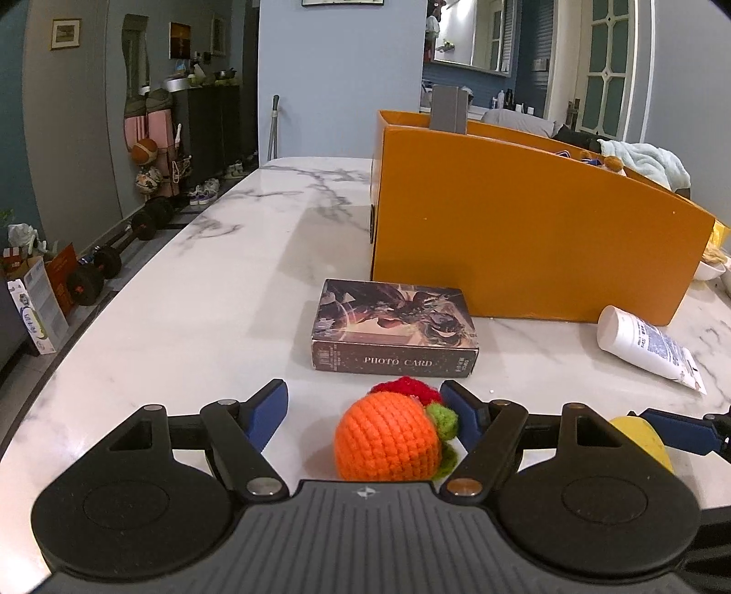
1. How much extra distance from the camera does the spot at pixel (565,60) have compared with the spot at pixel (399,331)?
around 117.0 cm
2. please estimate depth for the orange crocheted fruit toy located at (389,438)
around 10.1 cm
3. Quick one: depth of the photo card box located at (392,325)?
around 17.6 cm
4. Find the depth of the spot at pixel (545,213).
around 17.7 cm
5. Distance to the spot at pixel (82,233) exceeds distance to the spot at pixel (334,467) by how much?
around 145.7 cm
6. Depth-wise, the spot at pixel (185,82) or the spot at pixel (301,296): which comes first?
the spot at pixel (301,296)
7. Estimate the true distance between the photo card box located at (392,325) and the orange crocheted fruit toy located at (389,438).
around 8.1 cm
